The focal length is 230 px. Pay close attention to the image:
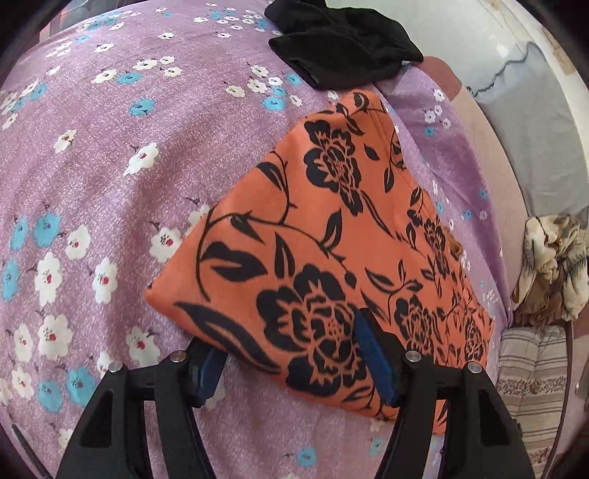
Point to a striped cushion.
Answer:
(530,372)

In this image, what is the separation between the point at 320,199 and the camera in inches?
5.28

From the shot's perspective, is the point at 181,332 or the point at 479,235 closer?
the point at 181,332

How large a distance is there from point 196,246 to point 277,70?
0.808ft

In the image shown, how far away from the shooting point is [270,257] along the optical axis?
0.105 m

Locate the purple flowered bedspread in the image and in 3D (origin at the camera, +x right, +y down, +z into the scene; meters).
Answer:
(110,166), at (-0.107, -0.051, 0.093)

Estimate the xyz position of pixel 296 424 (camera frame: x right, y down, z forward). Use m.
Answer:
(0.002, 0.105, 0.111)

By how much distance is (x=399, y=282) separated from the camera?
0.163m

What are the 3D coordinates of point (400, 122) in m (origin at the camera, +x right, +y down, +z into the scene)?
(0.181, -0.221, 0.304)

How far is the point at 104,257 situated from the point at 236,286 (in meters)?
0.070

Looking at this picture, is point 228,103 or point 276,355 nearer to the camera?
point 276,355

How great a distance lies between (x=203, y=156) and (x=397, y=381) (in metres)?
0.159

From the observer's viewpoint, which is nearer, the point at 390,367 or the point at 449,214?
the point at 390,367

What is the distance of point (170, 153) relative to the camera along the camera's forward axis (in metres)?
0.116

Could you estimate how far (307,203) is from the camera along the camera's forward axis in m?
0.128

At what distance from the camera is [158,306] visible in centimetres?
7.4

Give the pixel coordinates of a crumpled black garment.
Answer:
(342, 41)

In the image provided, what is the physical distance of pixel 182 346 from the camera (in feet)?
0.311

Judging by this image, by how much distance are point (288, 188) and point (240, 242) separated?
0.149 feet

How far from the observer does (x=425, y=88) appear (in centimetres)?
28.1
